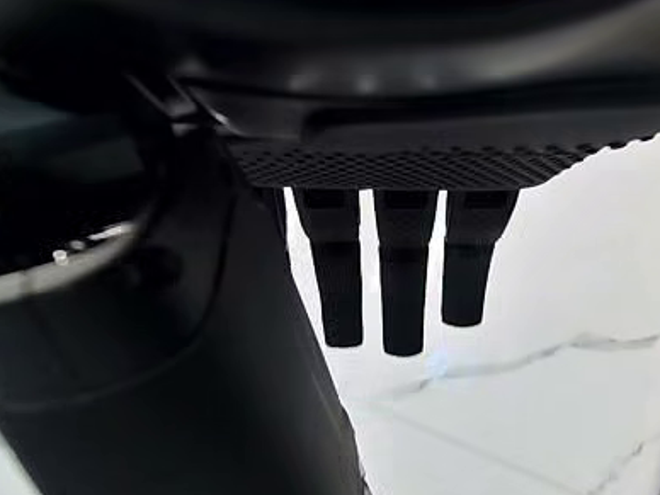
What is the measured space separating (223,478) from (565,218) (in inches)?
22.05

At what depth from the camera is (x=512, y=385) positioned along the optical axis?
1.790ft

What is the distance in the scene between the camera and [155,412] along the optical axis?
0.189 feet

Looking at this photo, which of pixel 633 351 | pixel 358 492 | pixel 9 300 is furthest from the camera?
pixel 633 351

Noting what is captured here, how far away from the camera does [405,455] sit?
0.59 meters

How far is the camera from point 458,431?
565 mm

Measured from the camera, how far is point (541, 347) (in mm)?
538

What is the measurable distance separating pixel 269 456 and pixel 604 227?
1.828 feet

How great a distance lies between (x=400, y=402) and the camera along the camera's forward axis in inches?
23.63

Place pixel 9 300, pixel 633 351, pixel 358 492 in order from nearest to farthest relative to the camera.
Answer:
pixel 9 300, pixel 358 492, pixel 633 351

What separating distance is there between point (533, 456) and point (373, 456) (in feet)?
0.62

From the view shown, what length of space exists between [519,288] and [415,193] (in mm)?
493

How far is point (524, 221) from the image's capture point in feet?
1.86

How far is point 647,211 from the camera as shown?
1.680 ft

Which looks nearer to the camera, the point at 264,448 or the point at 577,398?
the point at 264,448

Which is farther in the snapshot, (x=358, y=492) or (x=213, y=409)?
(x=358, y=492)

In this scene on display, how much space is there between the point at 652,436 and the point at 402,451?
0.890 ft

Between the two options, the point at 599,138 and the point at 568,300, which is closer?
the point at 599,138

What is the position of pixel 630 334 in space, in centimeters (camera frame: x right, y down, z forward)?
(31.4, 9.0, 50.1)

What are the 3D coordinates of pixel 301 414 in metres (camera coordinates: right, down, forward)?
(-0.004, 0.022, 0.068)

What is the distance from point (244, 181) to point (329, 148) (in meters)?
0.01

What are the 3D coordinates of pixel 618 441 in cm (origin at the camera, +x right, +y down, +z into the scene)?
(29.9, 20.1, 49.1)

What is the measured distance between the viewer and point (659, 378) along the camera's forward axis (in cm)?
48.3
